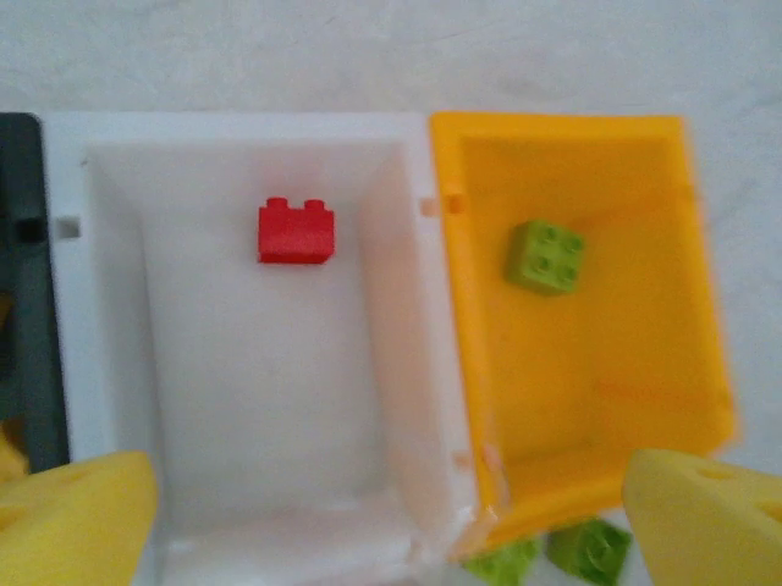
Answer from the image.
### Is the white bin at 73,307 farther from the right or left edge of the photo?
right

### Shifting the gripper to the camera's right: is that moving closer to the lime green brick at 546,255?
yes

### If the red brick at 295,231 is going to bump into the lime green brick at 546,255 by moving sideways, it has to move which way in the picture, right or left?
right

